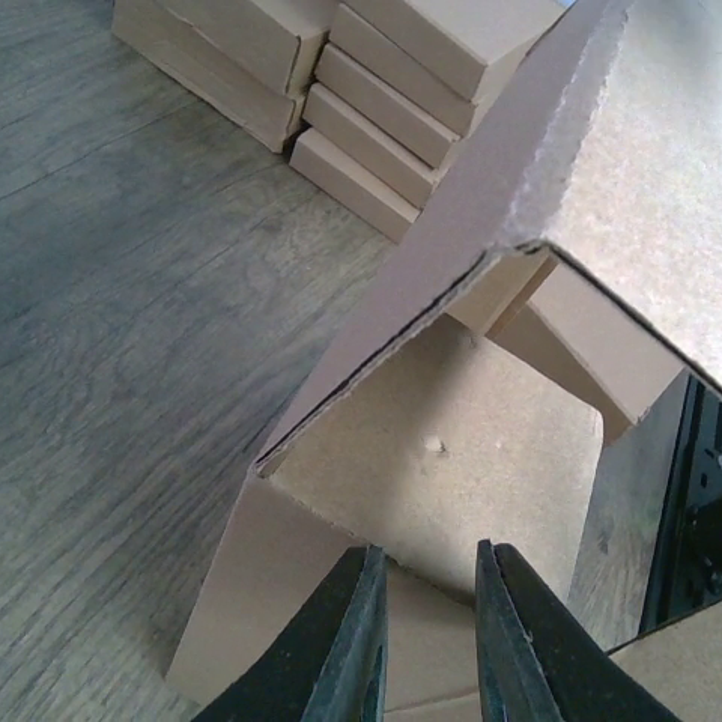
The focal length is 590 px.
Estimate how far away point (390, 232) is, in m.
0.525
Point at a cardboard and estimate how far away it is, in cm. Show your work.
Pixel: (319, 158)
Endpoints: (340, 200), (364, 169)
Size in pixels = √((364 − 340)² + (200 − 169)²) = 39 px
True size ≈ 3.4 cm
Distance = focal length × true size ÷ size in pixels = 590 × 3.4 ÷ 39 = 51.4 cm
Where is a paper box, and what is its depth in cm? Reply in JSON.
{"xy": [276, 38], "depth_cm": 45.9}
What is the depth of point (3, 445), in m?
0.312
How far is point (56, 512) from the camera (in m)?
0.307
